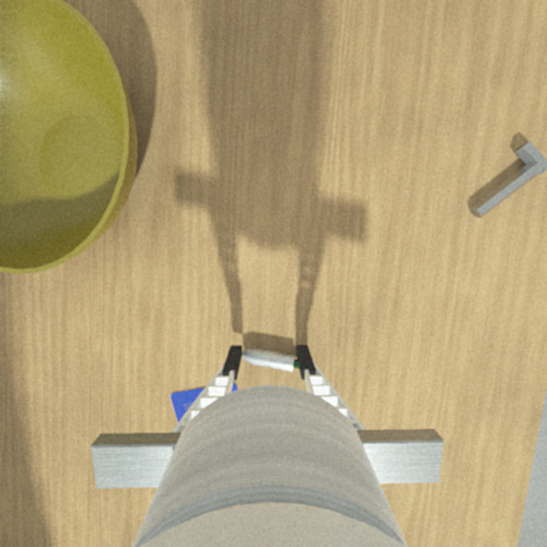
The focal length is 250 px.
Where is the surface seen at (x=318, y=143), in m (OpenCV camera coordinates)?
(0.028, -0.081, 0.159)

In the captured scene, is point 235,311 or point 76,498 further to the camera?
point 76,498

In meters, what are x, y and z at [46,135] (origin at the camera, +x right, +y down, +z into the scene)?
(-0.169, -0.103, 0.189)

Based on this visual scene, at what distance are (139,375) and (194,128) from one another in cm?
18.6

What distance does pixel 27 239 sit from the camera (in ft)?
0.584

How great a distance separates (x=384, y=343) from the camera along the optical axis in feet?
0.531

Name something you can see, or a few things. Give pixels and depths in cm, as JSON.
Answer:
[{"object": "plug", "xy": [270, 358], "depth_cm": 16.5}, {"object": "hex key", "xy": [516, 181], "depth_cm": 13.6}, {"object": "bowl", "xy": [59, 136], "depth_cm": 18.8}]

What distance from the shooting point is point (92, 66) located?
0.522ft

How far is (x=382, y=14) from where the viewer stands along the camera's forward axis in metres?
0.147

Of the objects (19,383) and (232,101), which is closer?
(232,101)

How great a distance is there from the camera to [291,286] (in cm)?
17.0

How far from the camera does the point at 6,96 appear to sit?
17.7cm

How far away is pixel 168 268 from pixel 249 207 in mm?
74

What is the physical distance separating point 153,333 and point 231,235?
0.095 metres

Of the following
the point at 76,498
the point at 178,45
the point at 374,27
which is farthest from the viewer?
the point at 76,498

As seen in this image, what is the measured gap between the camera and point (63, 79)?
17.4cm

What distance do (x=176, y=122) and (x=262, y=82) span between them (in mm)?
63

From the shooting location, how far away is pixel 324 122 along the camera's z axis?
0.157 metres
